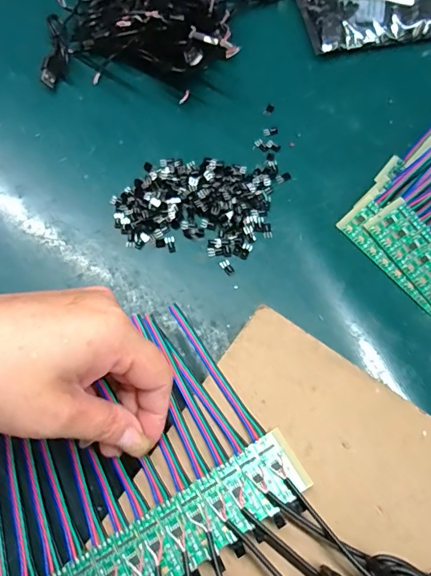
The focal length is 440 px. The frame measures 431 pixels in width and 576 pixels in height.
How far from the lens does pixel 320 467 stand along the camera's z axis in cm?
24.5

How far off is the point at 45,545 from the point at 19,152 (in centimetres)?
28.7

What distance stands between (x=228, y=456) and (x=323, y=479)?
52mm

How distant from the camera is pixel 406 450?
24.9cm

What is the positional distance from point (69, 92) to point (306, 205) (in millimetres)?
235

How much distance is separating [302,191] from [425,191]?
0.288ft

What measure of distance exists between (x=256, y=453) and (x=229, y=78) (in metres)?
0.32

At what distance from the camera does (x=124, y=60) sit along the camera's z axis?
0.39m

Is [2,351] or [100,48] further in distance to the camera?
[100,48]

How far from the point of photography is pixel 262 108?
0.38 meters

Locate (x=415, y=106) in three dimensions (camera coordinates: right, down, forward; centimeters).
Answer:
(17.6, -16.0, 38.4)

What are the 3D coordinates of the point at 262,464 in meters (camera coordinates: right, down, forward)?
(0.025, 0.094, 0.240)

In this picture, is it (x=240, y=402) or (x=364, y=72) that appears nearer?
(x=240, y=402)

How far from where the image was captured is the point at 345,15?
0.40 metres

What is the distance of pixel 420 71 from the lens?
0.40 meters

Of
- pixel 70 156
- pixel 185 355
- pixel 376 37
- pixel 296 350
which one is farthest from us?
pixel 376 37

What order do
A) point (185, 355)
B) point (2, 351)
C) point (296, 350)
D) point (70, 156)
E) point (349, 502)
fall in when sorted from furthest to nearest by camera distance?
point (70, 156)
point (185, 355)
point (296, 350)
point (349, 502)
point (2, 351)

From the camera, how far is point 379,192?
332 mm

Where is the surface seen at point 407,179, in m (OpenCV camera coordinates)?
(0.140, -0.080, 0.321)

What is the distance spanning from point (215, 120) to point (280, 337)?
207 millimetres

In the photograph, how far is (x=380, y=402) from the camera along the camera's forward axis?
25.7cm

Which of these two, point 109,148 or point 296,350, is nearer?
point 296,350

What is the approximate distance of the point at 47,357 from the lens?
18.7 centimetres
